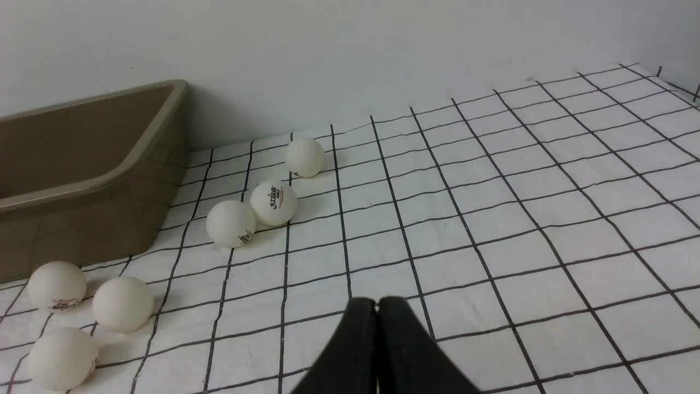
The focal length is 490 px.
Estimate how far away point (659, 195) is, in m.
0.366
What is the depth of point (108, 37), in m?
0.522
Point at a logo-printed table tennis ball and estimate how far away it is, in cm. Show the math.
Pixel: (57, 286)
Endpoints: (56, 261), (56, 311)
Apparent span = 311 - 261 = 50 px
True span ~ 3.9 cm
Depth = focal length * true span / apparent span = 490 * 3.9 / 50 = 38.2 cm
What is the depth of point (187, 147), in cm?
59.6
